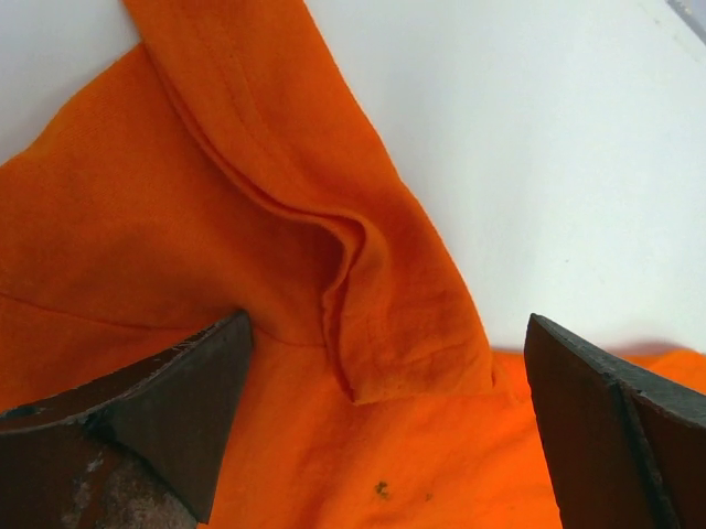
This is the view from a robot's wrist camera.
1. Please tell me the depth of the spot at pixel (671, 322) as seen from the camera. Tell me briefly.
The distance from the camera to the spot at pixel (671, 322) is 31.8 centimeters.
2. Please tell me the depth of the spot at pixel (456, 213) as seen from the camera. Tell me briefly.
The distance from the camera to the spot at pixel (456, 213) is 20.2 centimeters.
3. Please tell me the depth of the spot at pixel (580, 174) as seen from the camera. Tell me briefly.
The distance from the camera to the spot at pixel (580, 174) is 24.3 centimeters.
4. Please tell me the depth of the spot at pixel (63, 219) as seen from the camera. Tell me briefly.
The distance from the camera to the spot at pixel (63, 219) is 12.8 centimeters.
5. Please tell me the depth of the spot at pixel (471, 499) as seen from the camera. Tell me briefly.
The distance from the camera to the spot at pixel (471, 499) is 22.7 centimeters.
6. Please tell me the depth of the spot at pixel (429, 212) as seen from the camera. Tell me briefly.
The distance from the camera to the spot at pixel (429, 212) is 19.4 centimeters.
